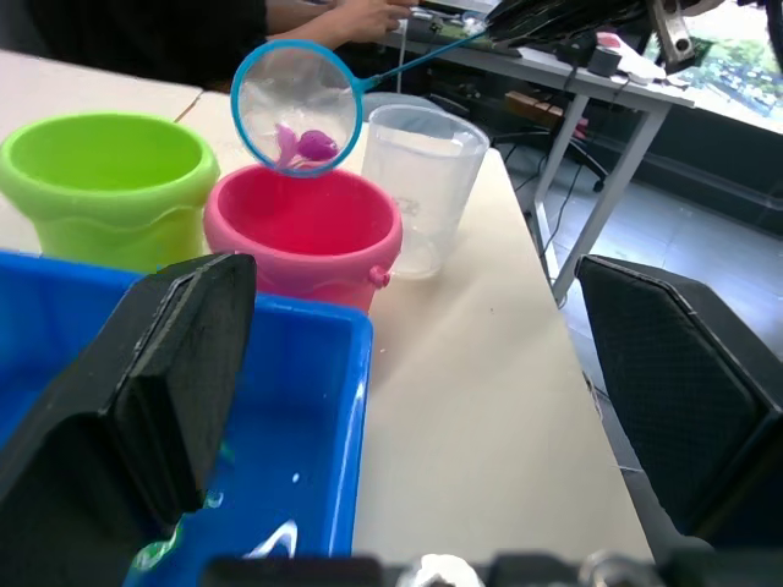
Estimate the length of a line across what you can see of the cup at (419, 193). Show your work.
Real span ≈ 8.1 cm
Edge pixels: (362, 173), (462, 209)
Apparent span = √((462 - 362)² + (209 - 173)²) = 106 px
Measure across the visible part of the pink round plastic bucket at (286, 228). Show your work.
Real span ≈ 10.3 cm
Edge pixels: (204, 213), (399, 249)
Apparent span = √((399 - 204)² + (249 - 213)²) = 198 px
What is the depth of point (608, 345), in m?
0.090
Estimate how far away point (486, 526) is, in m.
0.243
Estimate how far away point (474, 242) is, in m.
0.455
